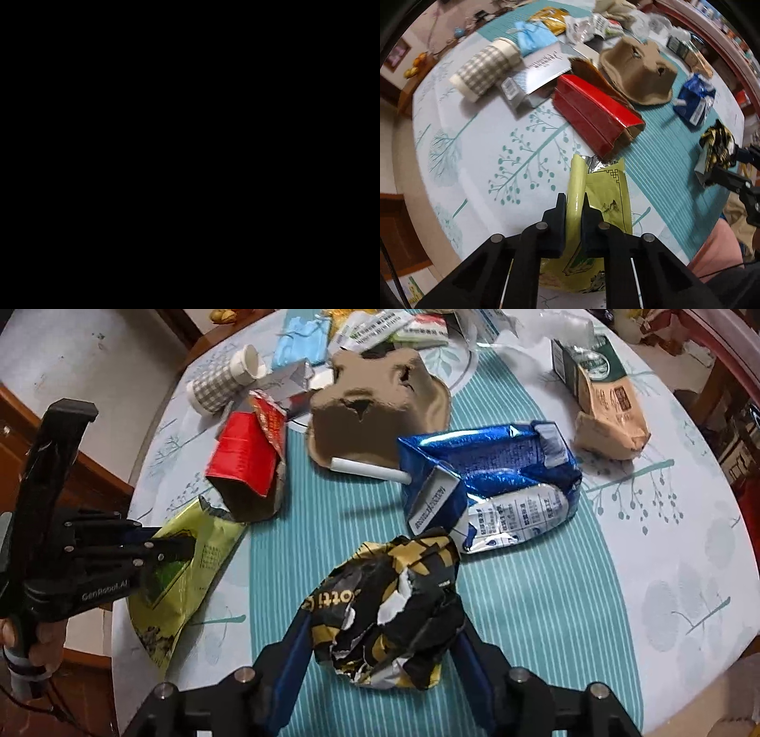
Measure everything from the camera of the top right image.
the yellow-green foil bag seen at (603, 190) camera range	11cm
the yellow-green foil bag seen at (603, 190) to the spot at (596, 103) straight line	6cm
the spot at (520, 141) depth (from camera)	12cm
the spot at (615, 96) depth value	10cm
